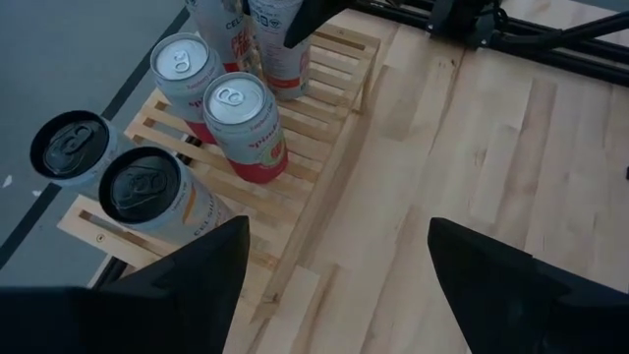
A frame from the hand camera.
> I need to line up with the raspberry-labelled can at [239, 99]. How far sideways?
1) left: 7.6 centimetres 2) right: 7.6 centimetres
1
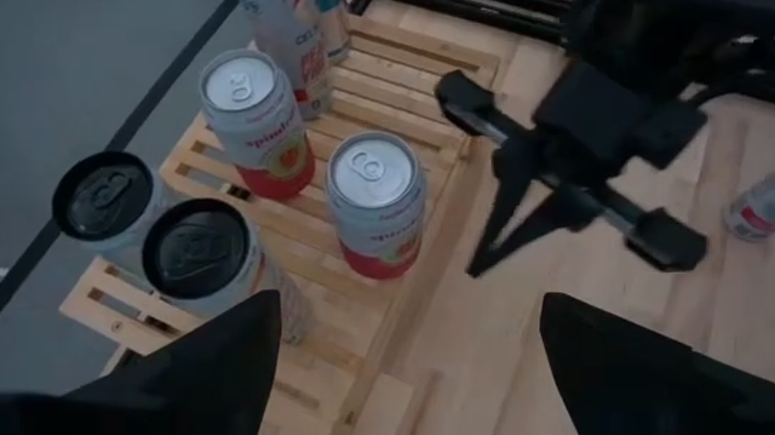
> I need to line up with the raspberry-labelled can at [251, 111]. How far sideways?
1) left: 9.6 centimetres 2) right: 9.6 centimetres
1
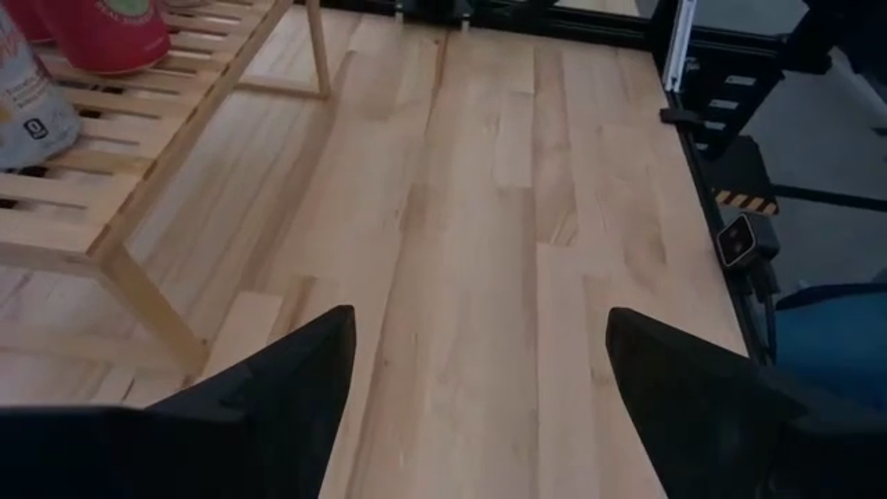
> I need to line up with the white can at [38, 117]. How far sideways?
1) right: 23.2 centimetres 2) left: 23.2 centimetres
2
